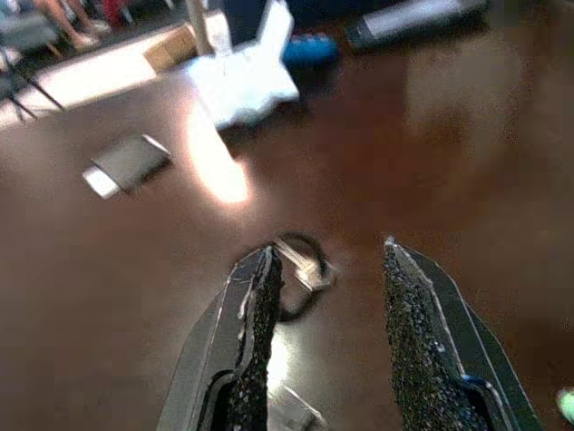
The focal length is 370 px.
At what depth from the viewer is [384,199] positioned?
0.266 meters

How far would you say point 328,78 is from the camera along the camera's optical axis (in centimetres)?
42.7

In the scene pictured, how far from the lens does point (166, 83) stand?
53.0 centimetres

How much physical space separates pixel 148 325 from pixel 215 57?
35.4 cm

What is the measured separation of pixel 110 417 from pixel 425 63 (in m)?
0.419

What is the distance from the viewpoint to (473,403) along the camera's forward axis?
0.063m

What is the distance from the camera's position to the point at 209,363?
68 mm

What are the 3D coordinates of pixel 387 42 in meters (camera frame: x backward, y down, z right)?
(-0.458, -0.216, 0.125)

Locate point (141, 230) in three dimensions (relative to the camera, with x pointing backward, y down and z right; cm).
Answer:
(-30.9, 1.2, -12.1)

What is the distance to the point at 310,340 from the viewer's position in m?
0.214

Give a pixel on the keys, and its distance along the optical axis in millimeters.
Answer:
(300, 268), 249 millimeters

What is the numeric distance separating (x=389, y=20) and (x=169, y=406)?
524 mm

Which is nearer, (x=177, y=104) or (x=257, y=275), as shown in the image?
(x=257, y=275)

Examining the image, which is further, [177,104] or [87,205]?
[177,104]

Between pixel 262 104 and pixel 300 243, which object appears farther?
pixel 262 104

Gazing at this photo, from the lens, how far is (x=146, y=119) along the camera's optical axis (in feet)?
1.520

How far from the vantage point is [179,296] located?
0.248 m

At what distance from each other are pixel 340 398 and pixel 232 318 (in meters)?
0.136
